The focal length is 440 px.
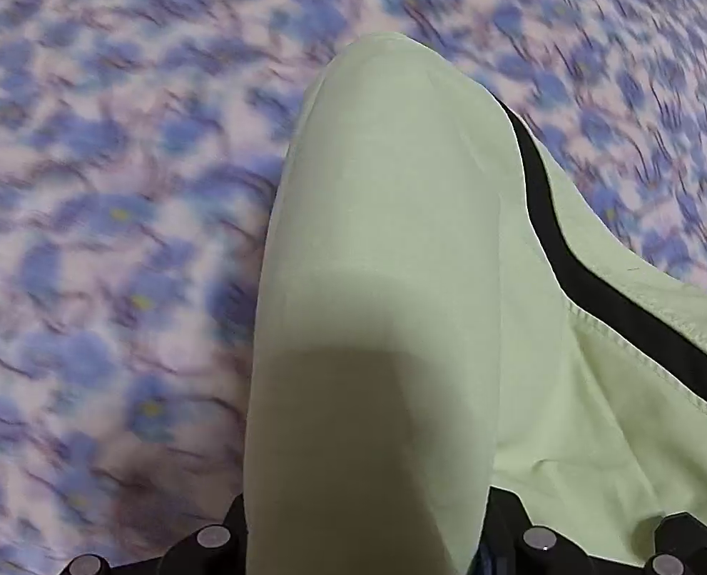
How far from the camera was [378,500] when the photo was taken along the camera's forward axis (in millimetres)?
68

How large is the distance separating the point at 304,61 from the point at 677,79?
492 mm

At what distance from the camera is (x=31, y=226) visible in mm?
285

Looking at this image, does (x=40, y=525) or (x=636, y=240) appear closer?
(x=40, y=525)

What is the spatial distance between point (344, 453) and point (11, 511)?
36.7 centimetres

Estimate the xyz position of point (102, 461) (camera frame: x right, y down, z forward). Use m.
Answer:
(-0.190, 0.123, 0.273)

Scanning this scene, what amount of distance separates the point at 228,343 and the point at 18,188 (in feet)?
0.76

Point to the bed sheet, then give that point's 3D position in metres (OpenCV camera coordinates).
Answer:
[73, 258], at (-0.214, -0.028, 0.290)

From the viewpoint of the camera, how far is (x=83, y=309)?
0.29 m

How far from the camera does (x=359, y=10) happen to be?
0.36 m

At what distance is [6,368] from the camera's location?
26.6 centimetres

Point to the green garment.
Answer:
[392,303]

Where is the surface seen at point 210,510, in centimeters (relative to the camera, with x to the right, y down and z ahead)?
(-10.8, 16.0, 28.1)

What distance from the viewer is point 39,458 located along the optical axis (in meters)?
0.26

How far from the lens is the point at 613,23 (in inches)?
16.58

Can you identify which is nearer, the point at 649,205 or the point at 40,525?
the point at 40,525

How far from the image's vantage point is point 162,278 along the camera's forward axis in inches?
11.89

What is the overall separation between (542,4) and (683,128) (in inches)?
9.22
